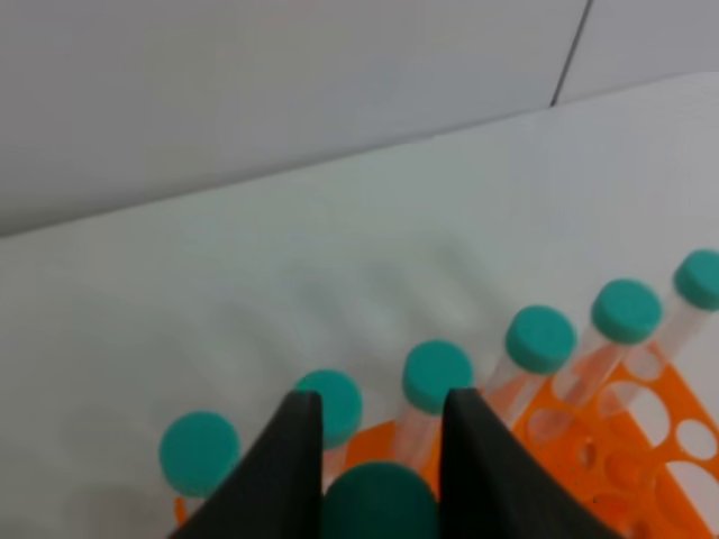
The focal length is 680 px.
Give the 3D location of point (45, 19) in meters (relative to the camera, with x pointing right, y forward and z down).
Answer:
(-0.128, 0.276, -0.102)

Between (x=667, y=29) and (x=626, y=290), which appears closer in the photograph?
(x=626, y=290)

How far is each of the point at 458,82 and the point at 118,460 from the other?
10.72 inches

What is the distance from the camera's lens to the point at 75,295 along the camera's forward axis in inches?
12.80

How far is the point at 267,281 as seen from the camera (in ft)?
1.129

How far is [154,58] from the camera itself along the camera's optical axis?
0.310 meters

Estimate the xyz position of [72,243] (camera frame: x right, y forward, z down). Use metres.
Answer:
(-0.147, 0.345, -0.015)

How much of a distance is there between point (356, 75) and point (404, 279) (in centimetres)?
11.2

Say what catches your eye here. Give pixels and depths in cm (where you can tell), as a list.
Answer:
- white table (338, 258): 35.9 cm
- orange test tube rack (663, 431)

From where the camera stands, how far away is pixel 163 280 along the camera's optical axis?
33.7 centimetres

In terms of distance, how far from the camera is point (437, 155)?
0.413m

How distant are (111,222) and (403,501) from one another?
290 millimetres

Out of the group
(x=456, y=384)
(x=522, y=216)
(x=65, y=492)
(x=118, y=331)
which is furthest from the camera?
(x=522, y=216)

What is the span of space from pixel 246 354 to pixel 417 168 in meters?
0.158

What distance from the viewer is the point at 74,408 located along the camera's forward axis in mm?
289

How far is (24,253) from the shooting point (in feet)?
1.106

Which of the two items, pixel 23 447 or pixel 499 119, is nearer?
pixel 23 447

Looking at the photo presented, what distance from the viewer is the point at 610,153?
429mm
